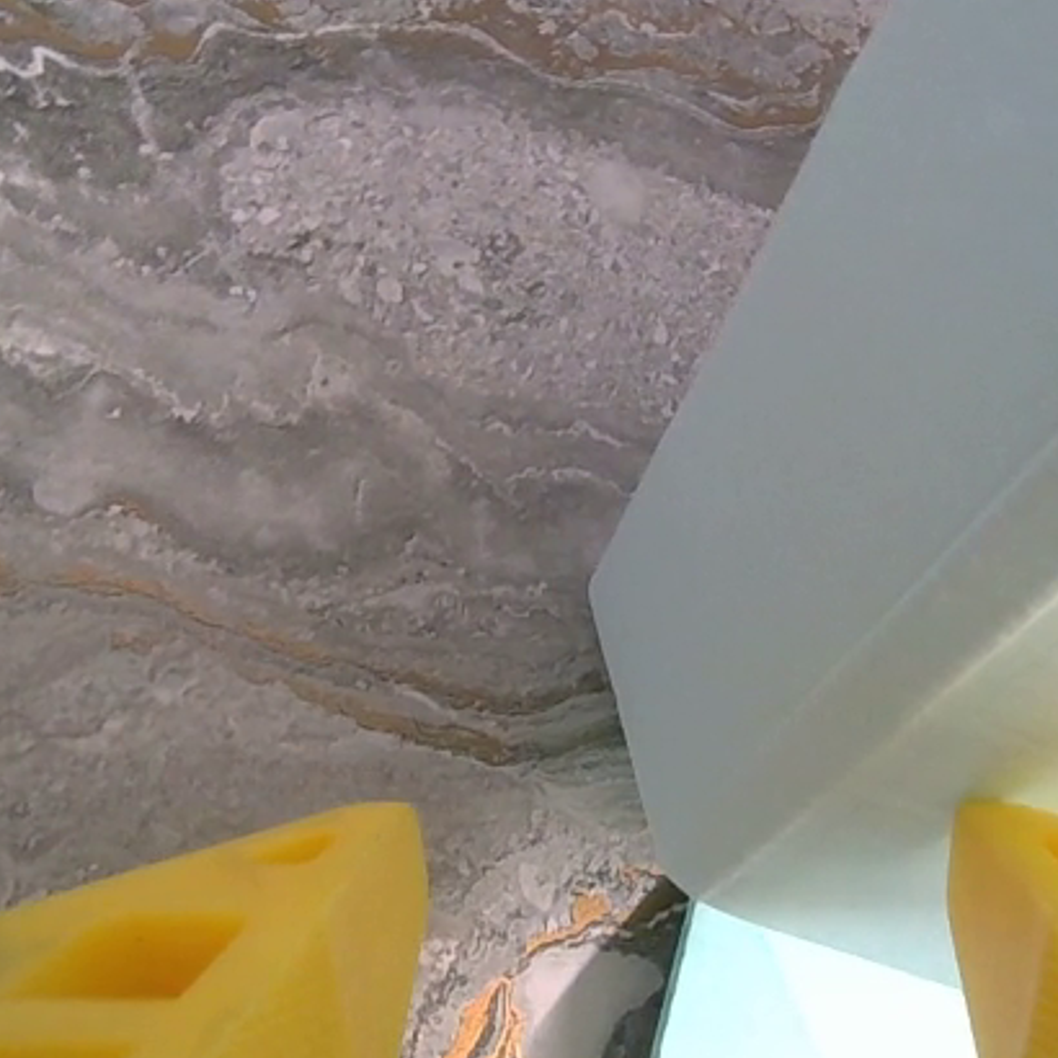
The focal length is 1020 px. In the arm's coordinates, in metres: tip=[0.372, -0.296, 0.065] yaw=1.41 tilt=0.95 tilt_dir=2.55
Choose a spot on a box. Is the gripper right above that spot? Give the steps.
Box: at (997, 452)
Going straight down, the gripper lands at: (503, 868)
Offset right in the picture ≈ 0.001 m
Offset up in the picture ≈ 0.025 m
Picture right, in the arm's axes = (cos(yaw), sin(yaw)) = (cos(1.41), sin(1.41)) = (0.160, 0.987)
Picture up, in the arm's axes = (-sin(yaw), cos(yaw)) = (-0.987, 0.160)
Move = offset right * picture right + offset up * picture up = 0.001 * (0.160, 0.987) + 0.025 * (-0.987, 0.160) = (-0.025, 0.005) m
Target = tip + move = (0.372, -0.296) + (-0.025, 0.005) = (0.347, -0.291) m
Length of the move = sqrt((-0.025)^2 + 0.005^2) = 0.025 m
Lined up (within 0.02 m)? 0.025 >= 0.02, so no
